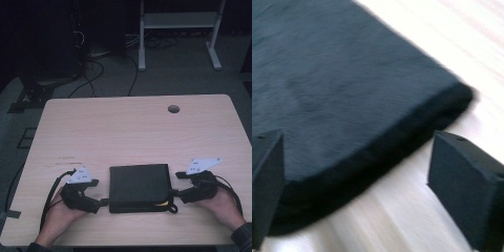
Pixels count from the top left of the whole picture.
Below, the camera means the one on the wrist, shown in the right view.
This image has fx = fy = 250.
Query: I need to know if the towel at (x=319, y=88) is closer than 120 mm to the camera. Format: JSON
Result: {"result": false}
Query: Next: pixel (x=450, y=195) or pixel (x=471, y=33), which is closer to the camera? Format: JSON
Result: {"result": "pixel (x=450, y=195)"}
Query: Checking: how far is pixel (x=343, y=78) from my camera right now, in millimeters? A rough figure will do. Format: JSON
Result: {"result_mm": 168}
